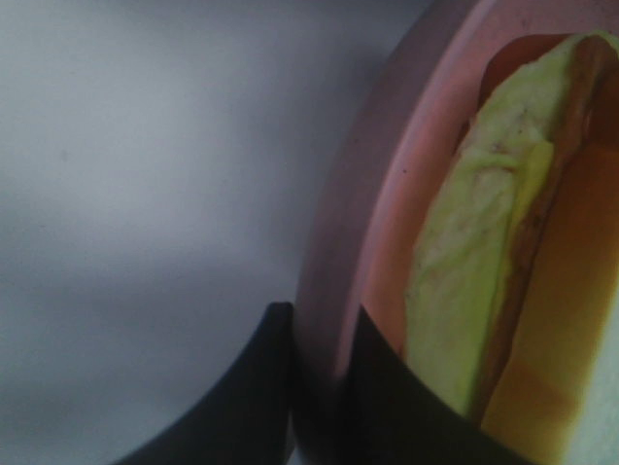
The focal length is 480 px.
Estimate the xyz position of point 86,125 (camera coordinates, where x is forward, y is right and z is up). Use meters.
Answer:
(0.181, -0.083, 0.040)

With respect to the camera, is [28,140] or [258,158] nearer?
[28,140]

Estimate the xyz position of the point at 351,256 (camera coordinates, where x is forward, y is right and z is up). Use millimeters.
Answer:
(87, 7, -4)

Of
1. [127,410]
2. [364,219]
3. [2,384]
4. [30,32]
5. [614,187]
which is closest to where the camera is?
[364,219]

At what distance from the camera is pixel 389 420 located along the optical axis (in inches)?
2.80

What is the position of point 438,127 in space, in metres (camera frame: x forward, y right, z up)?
(0.126, 0.034, 0.027)

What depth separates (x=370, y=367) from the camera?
0.087 metres

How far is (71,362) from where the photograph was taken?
0.206 meters

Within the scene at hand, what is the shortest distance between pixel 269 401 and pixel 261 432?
0.037 ft

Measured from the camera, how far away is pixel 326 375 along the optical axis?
89 mm

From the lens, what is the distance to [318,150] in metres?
0.241

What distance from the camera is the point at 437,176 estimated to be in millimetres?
127

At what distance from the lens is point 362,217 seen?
3.41 inches

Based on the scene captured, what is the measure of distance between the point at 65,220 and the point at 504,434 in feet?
0.540

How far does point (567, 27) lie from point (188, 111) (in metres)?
0.139

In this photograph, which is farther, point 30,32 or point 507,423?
point 30,32

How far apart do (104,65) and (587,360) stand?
0.178 metres

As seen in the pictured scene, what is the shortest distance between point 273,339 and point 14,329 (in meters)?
0.142

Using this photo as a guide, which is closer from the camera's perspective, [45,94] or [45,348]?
[45,94]

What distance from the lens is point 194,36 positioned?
0.193m

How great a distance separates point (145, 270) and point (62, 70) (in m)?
0.086

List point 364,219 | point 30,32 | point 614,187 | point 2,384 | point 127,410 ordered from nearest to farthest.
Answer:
point 364,219
point 614,187
point 30,32
point 2,384
point 127,410

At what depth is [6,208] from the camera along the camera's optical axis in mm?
175
